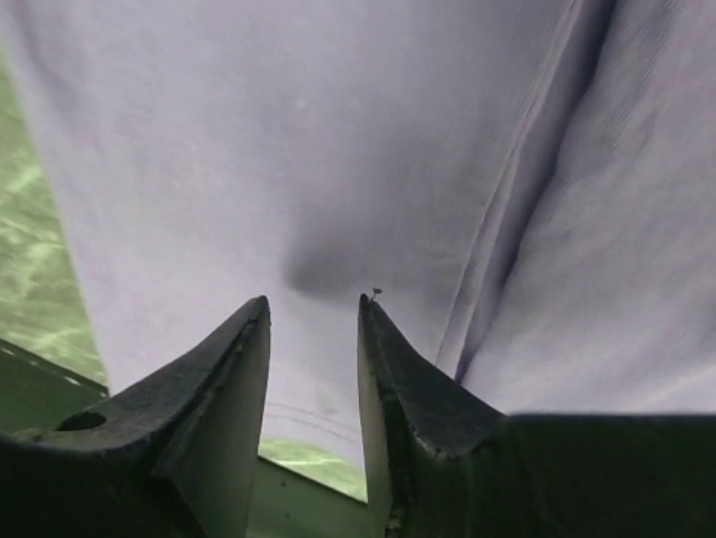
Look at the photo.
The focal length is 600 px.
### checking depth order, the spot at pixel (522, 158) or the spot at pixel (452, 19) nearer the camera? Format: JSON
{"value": "spot at pixel (452, 19)"}

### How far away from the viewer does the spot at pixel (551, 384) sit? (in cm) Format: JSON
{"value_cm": 19.6}

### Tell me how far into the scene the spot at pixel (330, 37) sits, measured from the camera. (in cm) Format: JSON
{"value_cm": 11.9}

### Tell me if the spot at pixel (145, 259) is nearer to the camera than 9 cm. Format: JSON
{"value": false}

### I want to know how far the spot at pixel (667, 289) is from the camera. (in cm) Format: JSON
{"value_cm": 16.0}

